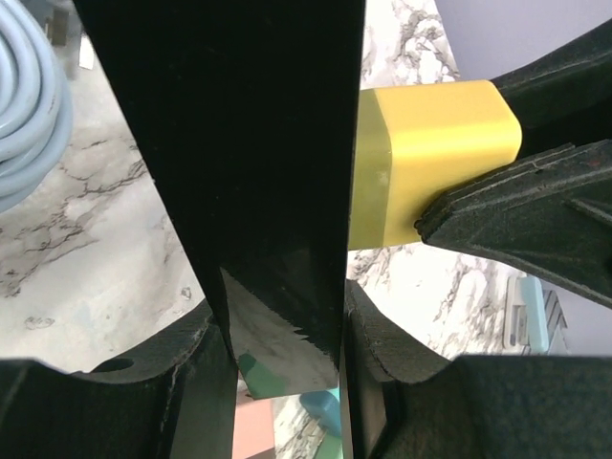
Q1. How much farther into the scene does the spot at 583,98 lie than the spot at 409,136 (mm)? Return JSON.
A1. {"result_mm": 24}

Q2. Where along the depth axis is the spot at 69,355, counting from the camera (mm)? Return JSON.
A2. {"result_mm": 213}

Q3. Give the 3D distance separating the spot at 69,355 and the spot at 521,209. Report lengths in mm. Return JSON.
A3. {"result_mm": 219}

